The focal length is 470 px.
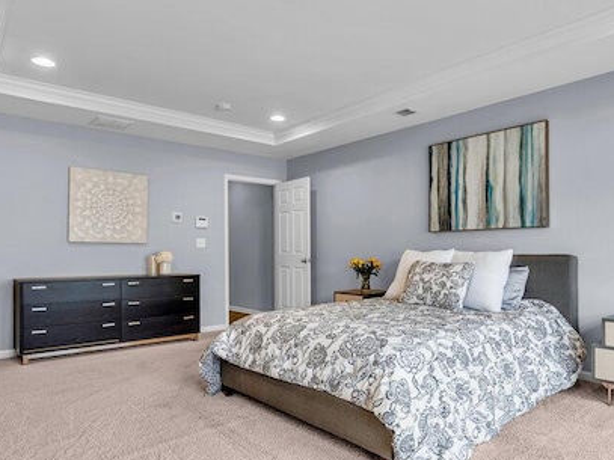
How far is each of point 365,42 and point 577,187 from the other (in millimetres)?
2008

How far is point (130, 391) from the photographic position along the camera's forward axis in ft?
11.4

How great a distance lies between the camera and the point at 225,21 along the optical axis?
10.3ft

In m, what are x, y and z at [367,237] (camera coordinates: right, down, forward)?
(0.73, 0.10, 5.53)

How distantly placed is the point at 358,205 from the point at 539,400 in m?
3.21

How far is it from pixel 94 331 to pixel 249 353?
2452 millimetres

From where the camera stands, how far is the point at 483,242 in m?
4.30

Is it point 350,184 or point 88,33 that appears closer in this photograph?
point 88,33

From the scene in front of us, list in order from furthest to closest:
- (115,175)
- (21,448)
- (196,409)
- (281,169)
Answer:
(281,169) > (115,175) > (196,409) > (21,448)

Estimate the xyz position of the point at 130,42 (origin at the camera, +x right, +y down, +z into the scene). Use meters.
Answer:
(-1.22, -1.30, 3.45)

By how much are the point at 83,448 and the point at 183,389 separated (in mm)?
1051

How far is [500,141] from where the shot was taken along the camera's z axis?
416 centimetres

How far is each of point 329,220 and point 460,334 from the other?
364 cm

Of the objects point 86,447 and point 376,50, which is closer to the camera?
point 86,447

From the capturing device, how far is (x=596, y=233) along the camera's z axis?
3.53 metres

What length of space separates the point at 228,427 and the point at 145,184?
356cm

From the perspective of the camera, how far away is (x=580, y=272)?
11.8ft

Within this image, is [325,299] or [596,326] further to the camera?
[325,299]

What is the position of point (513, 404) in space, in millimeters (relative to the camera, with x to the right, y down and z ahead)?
(1219, 1031, 2634)

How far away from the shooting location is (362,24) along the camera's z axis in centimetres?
315

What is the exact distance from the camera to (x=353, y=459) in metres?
2.29

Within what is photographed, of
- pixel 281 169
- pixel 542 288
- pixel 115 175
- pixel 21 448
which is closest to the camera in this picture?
pixel 21 448

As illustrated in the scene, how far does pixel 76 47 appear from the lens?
3536 millimetres
